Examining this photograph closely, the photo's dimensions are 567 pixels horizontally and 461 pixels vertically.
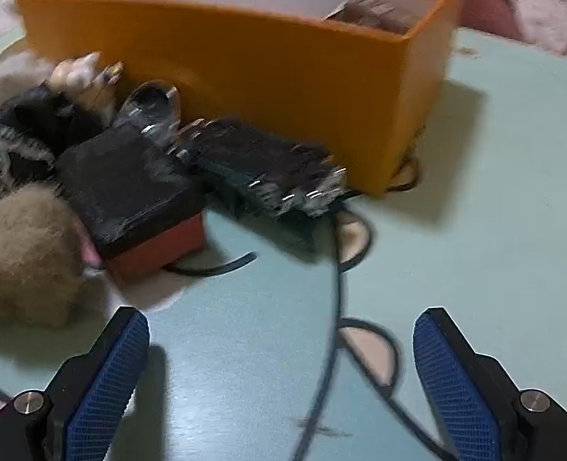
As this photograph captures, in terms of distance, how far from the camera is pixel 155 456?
0.103 metres

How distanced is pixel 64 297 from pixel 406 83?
130 mm

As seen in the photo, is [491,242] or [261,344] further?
[491,242]

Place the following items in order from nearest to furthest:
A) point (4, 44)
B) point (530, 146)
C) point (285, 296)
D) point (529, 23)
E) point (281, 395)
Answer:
point (281, 395)
point (285, 296)
point (530, 146)
point (4, 44)
point (529, 23)

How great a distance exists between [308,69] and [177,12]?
5.8 centimetres

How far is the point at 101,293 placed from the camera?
0.138 meters

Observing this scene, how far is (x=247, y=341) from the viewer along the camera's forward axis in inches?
5.06

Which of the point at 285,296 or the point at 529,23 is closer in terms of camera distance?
the point at 285,296

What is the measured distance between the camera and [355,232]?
0.156 metres

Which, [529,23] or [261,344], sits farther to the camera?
[529,23]

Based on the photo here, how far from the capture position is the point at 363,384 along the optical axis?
11.7cm

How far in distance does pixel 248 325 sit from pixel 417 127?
11.7cm

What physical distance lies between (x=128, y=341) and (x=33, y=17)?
0.207 m

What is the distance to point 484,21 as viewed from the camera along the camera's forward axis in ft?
0.980

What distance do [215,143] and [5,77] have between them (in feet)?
0.452

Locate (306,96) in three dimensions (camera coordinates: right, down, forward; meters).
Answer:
(0.008, -0.047, 0.147)

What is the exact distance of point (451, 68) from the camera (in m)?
0.242

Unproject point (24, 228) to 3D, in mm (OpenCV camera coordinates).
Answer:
(-75, 0, 109)

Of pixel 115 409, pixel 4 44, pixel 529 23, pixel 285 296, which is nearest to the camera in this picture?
pixel 115 409

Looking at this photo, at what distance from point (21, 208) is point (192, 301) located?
0.206ft

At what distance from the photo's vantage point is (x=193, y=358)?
0.408ft

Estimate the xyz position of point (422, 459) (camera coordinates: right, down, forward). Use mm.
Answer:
(38, 62, 101)

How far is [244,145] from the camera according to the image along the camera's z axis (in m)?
0.150
